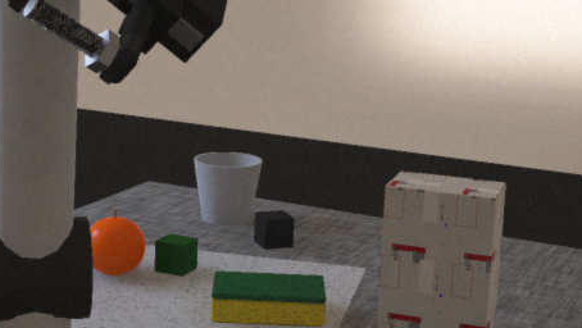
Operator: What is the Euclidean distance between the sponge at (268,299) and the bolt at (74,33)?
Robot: 66.1 cm.
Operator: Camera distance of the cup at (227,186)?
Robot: 153.9 cm.
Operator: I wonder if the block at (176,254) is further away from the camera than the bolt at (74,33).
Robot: Yes.
